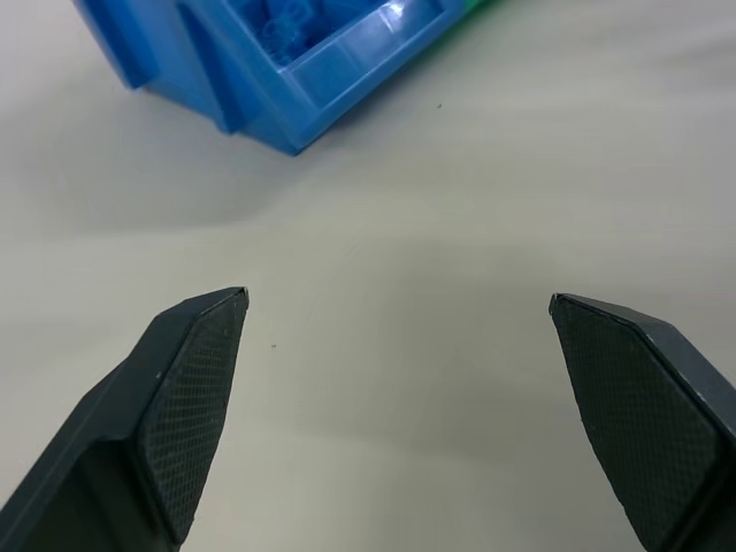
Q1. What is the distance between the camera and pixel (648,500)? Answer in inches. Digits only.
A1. 2.7

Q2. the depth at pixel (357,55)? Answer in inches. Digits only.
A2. 7.7

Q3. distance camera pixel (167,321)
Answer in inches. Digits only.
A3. 2.9

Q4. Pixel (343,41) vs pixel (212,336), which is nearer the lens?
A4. pixel (212,336)

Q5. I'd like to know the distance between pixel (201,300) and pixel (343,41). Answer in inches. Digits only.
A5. 6.1

